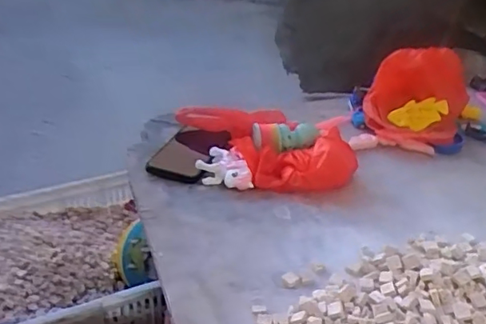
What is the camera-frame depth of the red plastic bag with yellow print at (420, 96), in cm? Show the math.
Opposite edges: (363, 100), (469, 100)
Physical size across the view ≈ 18.2 cm
Size in pixels = 469 - 363 = 106 px
Focal length ≈ 560 px
Distance from the camera = focal length · physical size / size in pixels = 560 · 18.2 / 106 = 96.2 cm
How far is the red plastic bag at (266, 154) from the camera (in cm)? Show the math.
Opposite edges: (196, 161), (356, 168)
Physical size across the view ≈ 24.1 cm
Size in pixels = √((356 - 196)² + (168 - 161)²) = 160 px
Distance from the camera = focal length · physical size / size in pixels = 560 · 24.1 / 160 = 84.3 cm
